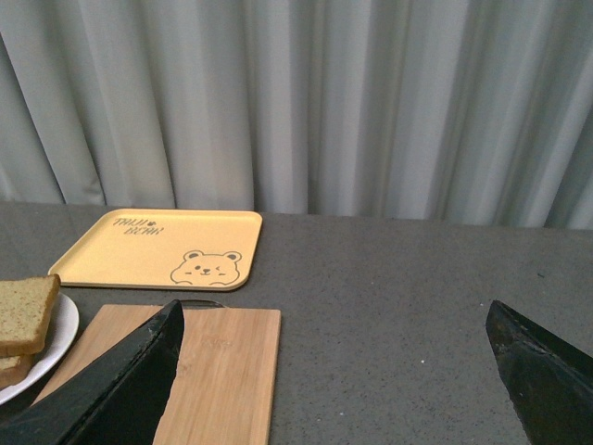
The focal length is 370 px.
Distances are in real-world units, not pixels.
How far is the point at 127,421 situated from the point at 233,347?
1.217 ft

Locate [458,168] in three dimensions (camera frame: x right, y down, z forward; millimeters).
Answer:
(310, -113, 706)

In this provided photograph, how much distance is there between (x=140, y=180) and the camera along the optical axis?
71.3 cm

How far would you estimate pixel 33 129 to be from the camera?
0.689m

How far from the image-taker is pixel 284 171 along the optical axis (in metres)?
0.702

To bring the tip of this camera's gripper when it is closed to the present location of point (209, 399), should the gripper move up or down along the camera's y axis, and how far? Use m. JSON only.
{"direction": "down", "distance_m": 0.149}

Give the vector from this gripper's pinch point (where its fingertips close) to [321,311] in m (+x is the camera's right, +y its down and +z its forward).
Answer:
(0.026, 0.091, 0.399)

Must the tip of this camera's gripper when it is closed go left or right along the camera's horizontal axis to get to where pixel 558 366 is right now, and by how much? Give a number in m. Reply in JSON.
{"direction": "right", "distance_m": 0.046}

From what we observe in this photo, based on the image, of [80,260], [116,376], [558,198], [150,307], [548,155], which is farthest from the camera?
[558,198]

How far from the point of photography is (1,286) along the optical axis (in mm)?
450

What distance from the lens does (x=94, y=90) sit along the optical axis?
641mm

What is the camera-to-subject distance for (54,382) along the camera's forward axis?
1.293ft

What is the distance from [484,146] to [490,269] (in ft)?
0.748

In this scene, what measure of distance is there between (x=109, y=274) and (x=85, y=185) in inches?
10.43

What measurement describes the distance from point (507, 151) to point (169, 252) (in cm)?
61.3

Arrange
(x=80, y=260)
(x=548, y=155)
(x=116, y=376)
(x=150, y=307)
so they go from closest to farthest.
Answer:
(x=116, y=376), (x=150, y=307), (x=80, y=260), (x=548, y=155)

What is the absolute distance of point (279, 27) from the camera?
0.578m

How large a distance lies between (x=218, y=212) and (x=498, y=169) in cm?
53.0

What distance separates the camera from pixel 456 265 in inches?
23.31

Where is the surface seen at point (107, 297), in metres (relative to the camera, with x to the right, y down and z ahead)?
(-0.273, 0.101, 0.530)

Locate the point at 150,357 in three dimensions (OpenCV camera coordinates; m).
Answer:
(-0.032, 0.028, 0.080)

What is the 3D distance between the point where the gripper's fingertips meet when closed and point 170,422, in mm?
321

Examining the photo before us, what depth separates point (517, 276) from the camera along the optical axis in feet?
1.869

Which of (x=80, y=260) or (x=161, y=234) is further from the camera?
(x=161, y=234)

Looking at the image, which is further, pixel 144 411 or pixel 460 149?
pixel 460 149

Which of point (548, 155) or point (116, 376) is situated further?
point (548, 155)

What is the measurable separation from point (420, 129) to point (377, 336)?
38.8cm
